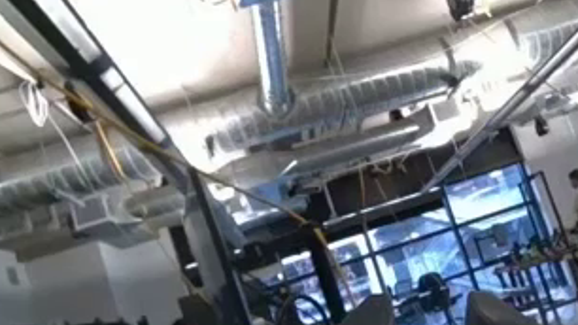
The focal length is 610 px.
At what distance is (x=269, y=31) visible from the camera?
3.37 m

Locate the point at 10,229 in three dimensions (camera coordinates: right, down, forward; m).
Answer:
(-1.989, 0.500, 4.723)

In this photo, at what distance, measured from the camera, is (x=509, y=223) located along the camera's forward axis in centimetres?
515.3

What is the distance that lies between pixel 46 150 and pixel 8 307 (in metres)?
1.48

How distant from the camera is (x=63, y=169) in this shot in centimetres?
421.5

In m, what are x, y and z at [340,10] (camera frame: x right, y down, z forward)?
(0.341, -0.941, 3.896)

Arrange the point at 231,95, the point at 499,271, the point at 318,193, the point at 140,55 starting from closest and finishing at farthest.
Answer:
the point at 140,55, the point at 231,95, the point at 499,271, the point at 318,193

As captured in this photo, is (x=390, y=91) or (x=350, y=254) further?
(x=350, y=254)

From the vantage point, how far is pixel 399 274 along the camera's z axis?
5157 mm

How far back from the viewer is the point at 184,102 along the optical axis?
14.256ft

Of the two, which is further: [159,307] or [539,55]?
[159,307]

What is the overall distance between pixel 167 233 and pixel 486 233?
2786mm

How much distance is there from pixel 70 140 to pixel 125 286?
1619 millimetres

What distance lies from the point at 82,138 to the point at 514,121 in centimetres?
357.9

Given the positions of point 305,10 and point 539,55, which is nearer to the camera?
point 305,10

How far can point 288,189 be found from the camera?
18.009 ft

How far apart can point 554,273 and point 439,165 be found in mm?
1403

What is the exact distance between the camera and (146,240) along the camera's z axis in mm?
5526

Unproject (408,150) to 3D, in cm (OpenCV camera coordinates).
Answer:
(108.4, -10.7, 541.1)

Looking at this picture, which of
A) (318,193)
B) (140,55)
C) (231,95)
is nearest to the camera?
(140,55)

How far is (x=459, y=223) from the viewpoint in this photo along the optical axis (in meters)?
5.22

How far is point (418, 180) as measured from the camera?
5.48m

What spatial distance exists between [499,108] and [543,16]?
35.18 inches
